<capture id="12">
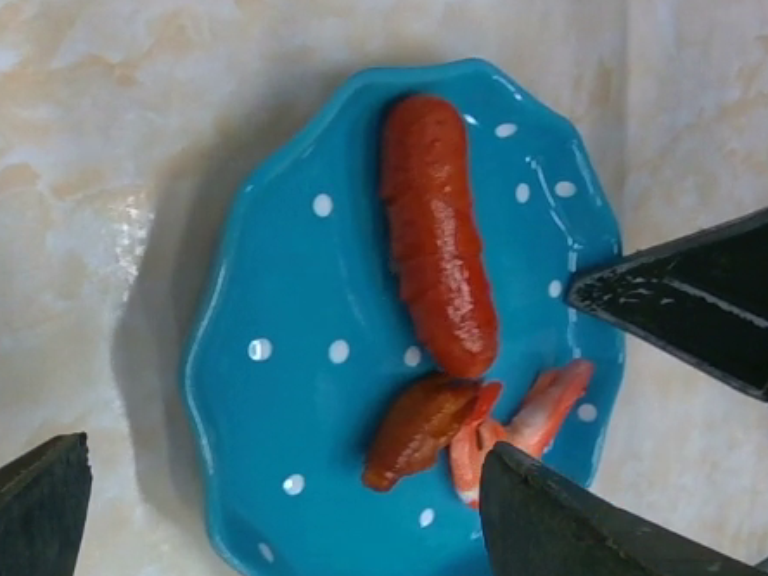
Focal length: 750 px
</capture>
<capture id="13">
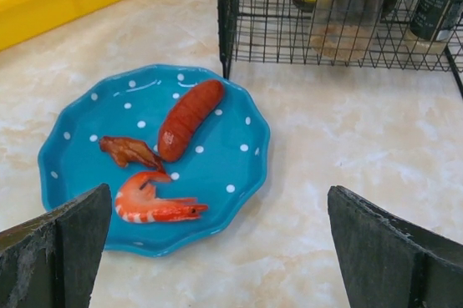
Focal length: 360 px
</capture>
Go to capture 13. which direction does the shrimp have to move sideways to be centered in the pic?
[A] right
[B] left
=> A
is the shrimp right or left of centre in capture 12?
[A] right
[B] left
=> A
